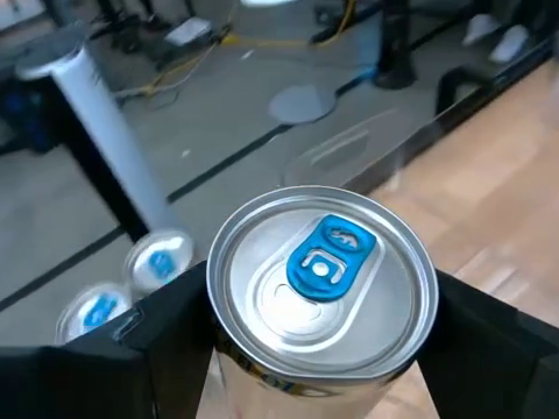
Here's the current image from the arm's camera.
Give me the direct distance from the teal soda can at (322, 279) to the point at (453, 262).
0.34 meters or so.
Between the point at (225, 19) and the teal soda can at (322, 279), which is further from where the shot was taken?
That's the point at (225, 19).
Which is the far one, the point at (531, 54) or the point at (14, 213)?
The point at (14, 213), it's more distant.
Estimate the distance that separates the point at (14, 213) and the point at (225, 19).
Straight line: 2.40 meters.
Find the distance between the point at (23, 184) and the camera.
I'd estimate 2.16 meters.
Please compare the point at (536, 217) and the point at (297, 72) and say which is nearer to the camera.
The point at (536, 217), by the look of it.
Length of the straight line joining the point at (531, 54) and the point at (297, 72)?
Roughly 2.01 meters.
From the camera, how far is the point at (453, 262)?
0.38 meters from the camera.
